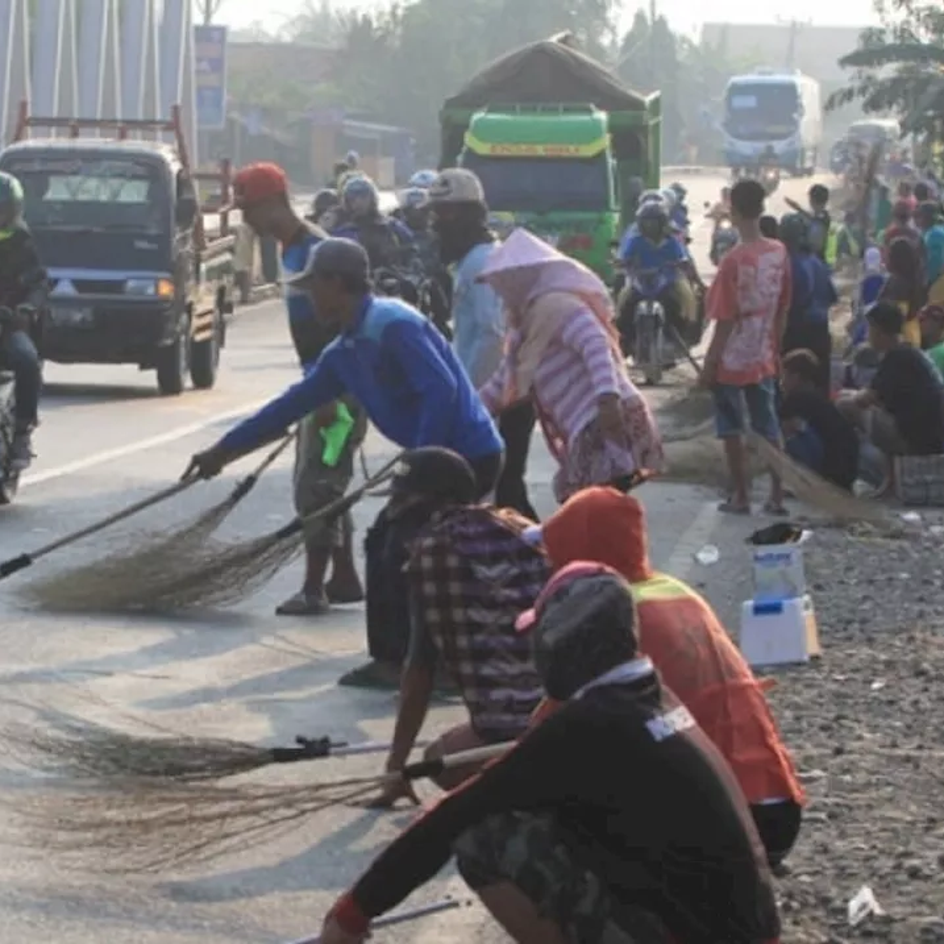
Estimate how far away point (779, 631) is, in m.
11.438
